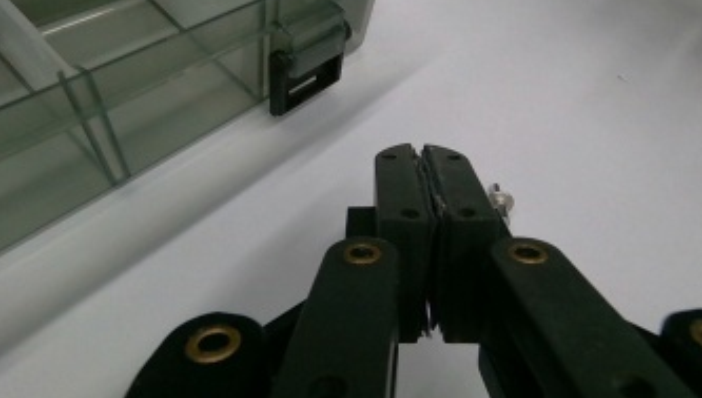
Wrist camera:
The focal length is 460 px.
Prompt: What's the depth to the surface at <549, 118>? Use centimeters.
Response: It's about 17.3 cm away.

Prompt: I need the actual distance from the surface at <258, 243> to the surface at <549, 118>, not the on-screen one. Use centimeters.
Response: It comes to 12.0 cm.

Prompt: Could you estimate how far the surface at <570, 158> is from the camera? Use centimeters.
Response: Maybe 16.4 cm.

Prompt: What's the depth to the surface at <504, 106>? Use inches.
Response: 6.8 in.

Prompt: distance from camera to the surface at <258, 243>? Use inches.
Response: The camera is 5.0 in from the surface at <258, 243>.

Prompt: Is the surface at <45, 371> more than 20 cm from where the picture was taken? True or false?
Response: false

